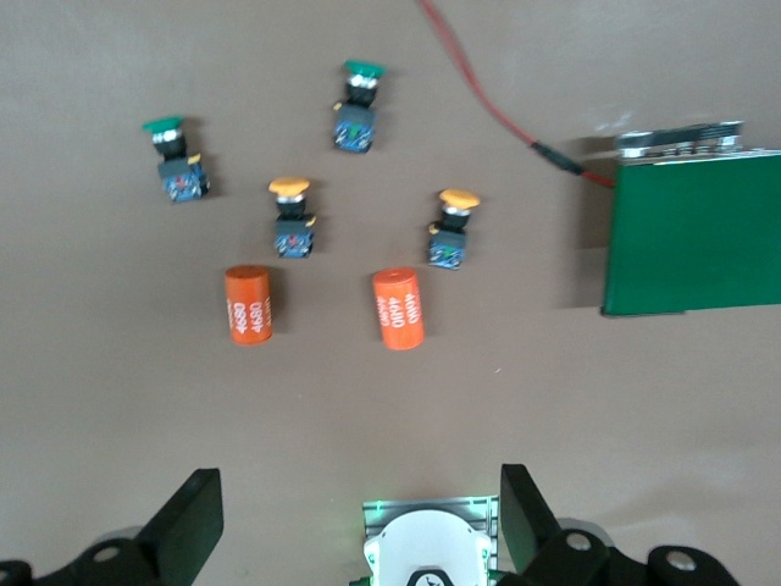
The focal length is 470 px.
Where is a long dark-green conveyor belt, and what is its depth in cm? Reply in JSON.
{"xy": [696, 238], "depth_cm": 44.1}
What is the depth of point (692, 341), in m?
0.566
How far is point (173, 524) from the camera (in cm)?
11.7
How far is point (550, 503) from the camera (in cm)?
67.1
